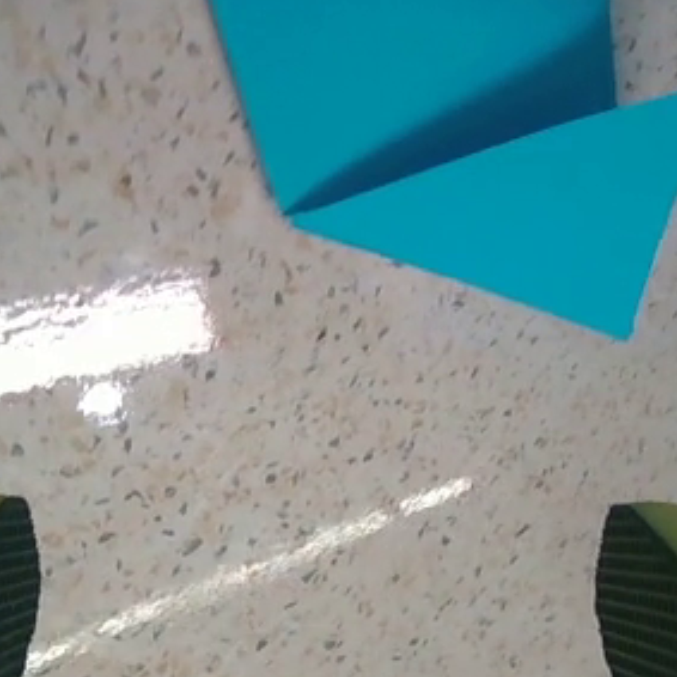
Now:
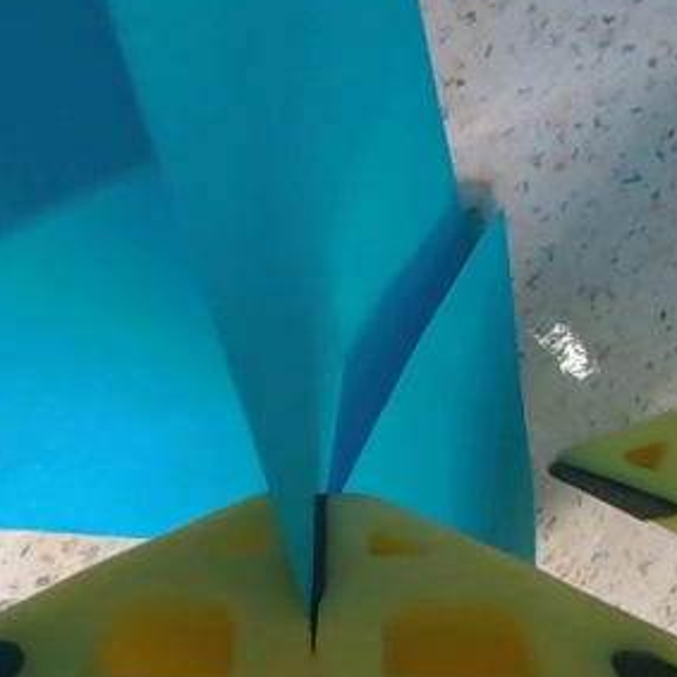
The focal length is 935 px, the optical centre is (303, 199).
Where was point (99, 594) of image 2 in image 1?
on the gripper
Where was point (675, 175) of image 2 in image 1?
out of view
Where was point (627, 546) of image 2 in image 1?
out of view
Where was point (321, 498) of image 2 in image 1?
on the gripper
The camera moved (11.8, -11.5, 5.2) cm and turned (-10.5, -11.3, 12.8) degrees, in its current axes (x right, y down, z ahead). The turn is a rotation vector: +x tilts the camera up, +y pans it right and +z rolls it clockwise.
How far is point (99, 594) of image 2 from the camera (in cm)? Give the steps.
Same point in image 1: it moves with the camera, so can't triangulate
Estimated depth ≈ 6.9 cm
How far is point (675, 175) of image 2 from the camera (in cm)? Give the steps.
Same point in image 1: out of view, so can't triangulate
Estimated depth ≈ 18.6 cm
